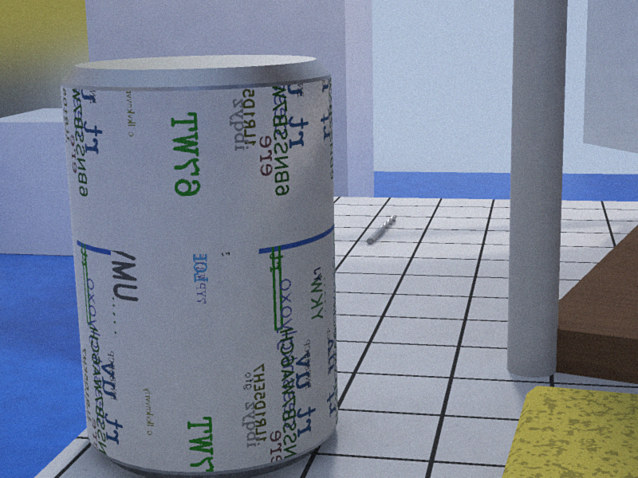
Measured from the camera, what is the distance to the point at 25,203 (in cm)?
335.8

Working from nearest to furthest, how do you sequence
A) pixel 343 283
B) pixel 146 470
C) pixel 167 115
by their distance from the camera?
1. pixel 167 115
2. pixel 146 470
3. pixel 343 283

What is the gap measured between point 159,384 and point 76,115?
7.3 cm

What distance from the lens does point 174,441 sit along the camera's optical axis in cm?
27.3

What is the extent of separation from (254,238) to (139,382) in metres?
0.049

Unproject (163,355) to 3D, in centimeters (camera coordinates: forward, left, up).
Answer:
(26.8, 4.0, -3.0)

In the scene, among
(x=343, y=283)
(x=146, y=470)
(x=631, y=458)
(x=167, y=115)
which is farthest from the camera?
(x=343, y=283)

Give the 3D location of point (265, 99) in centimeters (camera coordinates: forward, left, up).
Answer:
(25.9, 1.3, 3.5)

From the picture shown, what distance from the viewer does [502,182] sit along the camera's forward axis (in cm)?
452.7

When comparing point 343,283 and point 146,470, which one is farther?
point 343,283

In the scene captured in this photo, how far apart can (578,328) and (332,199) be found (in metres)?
0.113

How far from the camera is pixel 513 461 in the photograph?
207 millimetres

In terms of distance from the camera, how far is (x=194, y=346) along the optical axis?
0.876 ft

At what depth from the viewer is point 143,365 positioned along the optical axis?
0.889ft

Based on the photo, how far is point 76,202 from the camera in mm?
277

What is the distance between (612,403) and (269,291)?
0.293 ft

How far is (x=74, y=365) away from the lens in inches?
92.35

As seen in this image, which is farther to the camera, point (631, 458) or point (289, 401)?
point (289, 401)

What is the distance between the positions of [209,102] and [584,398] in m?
0.113

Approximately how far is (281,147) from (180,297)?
0.151 ft

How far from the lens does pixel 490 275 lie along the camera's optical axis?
48.2 cm

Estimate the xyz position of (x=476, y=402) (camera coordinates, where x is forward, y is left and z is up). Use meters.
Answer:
(0.331, -0.050, -0.052)
